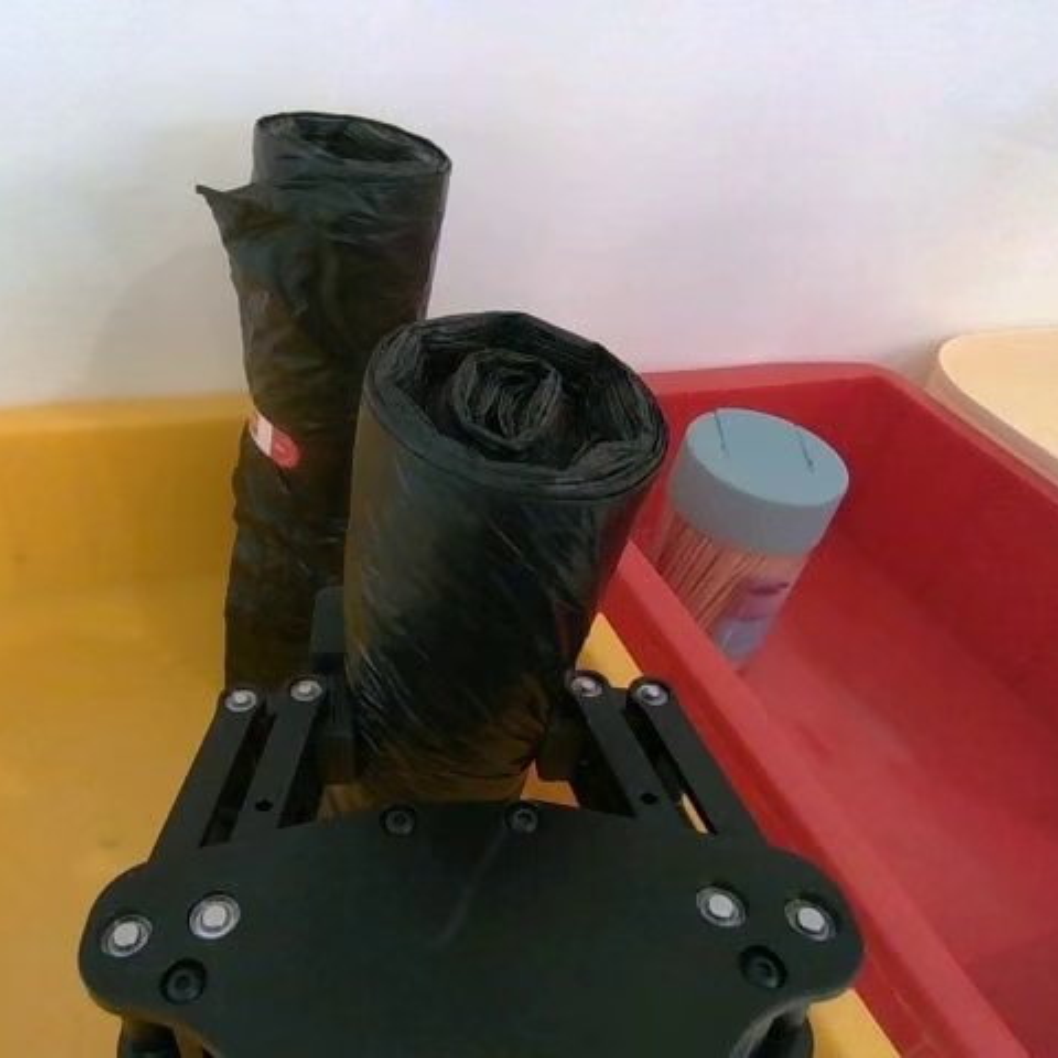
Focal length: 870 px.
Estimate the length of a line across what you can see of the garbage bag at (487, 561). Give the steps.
Actual size ≈ 4.1 cm
Edge pixels: (346, 546), (609, 575)
Size in pixels = √((609 − 346)² + (575 − 546)²) = 265 px
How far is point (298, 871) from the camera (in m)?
0.106
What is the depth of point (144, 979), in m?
0.093
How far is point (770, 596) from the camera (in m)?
0.280
